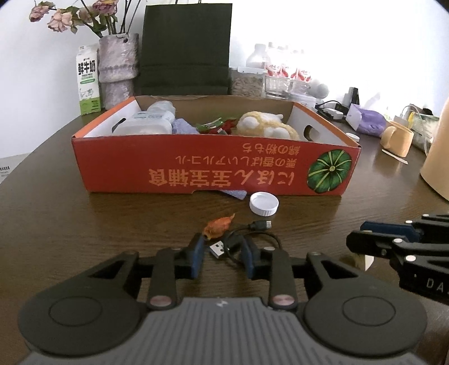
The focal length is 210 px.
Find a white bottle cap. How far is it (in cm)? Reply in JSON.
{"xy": [264, 203], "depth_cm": 21.4}
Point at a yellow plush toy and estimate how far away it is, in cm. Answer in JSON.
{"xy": [267, 125], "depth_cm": 30.0}
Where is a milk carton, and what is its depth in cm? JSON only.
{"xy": [88, 84], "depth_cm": 50.4}
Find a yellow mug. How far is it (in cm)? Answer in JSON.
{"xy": [398, 139], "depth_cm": 40.9}
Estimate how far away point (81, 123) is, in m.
0.464
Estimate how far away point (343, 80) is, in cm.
68.2
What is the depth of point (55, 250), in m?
0.148
